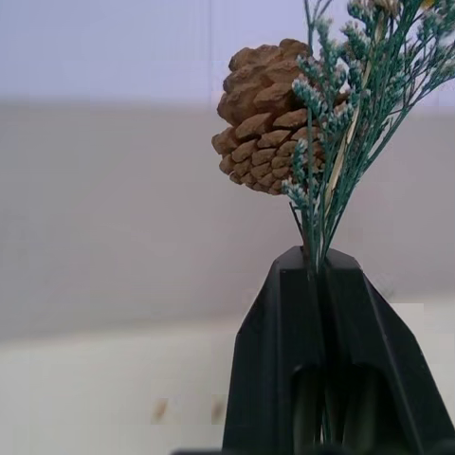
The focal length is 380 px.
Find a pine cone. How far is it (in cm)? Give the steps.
Location: (263, 109)
Edge pixels: (250, 188), (275, 45)
Size in pixels = √((275 - 250)² + (188 - 45)²) = 145 px
True size ≈ 4.4 cm
Distance = focal length × true size / size in pixels = 380 × 4.4 / 145 = 11.5 cm
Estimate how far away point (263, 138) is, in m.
0.105
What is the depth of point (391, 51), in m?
0.094
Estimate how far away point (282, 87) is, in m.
0.106
